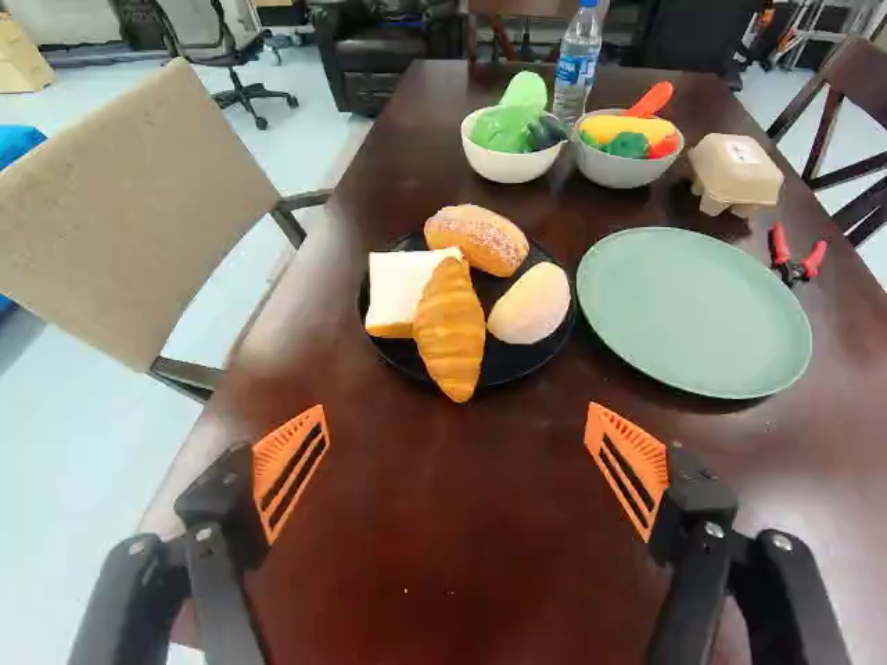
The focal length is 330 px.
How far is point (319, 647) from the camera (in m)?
0.230
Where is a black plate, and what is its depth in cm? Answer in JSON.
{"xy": [517, 363], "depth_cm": 34.7}
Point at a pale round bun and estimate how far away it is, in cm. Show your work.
Pixel: (531, 304)
Opposite edges: (501, 339), (566, 275)
Apparent size = sqrt((566 - 501)^2 + (339 - 275)^2) = 91 px
Physical size: about 10.1 cm
Depth = focal length * physical size / apparent size = 330 * 10.1 / 91 = 36.6 cm
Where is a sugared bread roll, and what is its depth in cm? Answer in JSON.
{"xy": [474, 238], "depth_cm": 39.6}
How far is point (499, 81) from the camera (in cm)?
78.9
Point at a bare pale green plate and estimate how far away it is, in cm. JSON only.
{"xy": [692, 306], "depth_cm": 39.5}
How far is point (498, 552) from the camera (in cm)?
26.2
